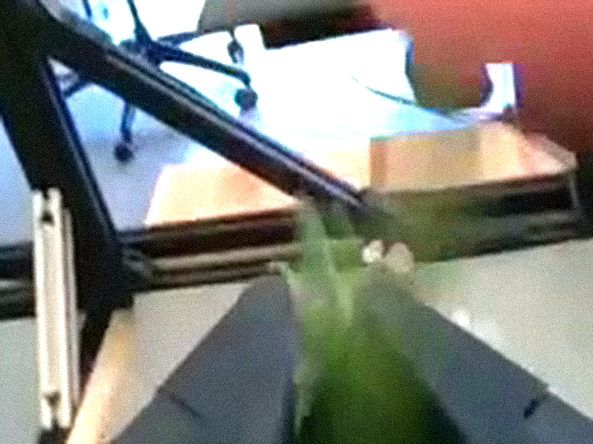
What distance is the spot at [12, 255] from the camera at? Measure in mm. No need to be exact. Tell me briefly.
Maybe 698 mm.
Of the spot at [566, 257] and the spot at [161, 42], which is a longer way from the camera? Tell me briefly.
the spot at [161, 42]
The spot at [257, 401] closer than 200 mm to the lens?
yes
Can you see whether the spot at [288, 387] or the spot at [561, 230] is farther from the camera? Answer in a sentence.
That would be the spot at [561, 230].
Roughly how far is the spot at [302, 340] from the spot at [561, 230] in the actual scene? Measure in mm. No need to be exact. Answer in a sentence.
I get 543 mm.
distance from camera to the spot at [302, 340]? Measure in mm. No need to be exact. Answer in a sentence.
The camera is 88 mm from the spot at [302, 340].
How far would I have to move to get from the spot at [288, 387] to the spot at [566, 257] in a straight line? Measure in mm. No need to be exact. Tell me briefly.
Roughly 539 mm in a straight line.
